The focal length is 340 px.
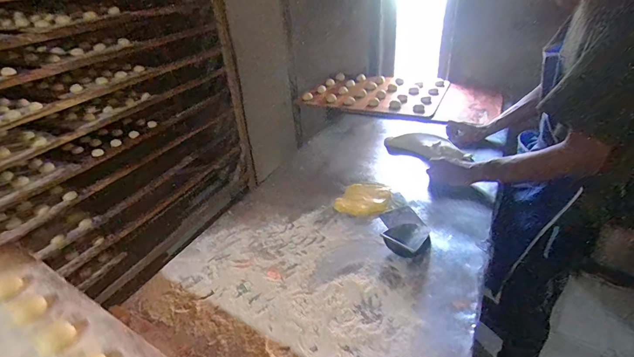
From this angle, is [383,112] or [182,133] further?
[182,133]

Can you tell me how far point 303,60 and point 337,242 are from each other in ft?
4.588

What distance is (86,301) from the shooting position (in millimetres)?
508

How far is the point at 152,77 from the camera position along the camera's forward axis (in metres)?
1.686

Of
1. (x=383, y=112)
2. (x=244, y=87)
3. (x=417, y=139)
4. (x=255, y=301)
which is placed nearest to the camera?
(x=255, y=301)

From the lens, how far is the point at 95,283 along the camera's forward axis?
1.588 meters

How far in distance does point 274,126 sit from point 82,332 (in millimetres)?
1927

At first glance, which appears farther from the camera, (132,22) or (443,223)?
(132,22)

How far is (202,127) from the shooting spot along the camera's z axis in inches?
77.27

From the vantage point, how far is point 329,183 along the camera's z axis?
40.55 inches

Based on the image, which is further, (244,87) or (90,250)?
(244,87)

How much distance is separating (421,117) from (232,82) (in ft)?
4.317

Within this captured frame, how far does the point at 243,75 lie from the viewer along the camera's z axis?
2153 millimetres

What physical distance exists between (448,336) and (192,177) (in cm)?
177.1

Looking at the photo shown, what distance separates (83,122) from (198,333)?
1341 millimetres

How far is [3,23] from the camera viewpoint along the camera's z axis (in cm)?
129.2

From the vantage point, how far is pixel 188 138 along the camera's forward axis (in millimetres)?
1938

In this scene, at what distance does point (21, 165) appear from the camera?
4.485ft

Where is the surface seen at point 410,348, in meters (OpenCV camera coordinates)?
(0.156, 0.285, 0.578)

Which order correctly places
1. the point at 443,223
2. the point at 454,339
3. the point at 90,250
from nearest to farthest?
the point at 454,339 < the point at 443,223 < the point at 90,250

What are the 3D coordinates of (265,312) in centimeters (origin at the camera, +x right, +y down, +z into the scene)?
(-9.8, 25.5, 65.7)

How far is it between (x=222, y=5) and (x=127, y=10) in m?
0.533

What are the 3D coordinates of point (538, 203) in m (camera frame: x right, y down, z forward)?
(0.641, 0.073, 0.998)
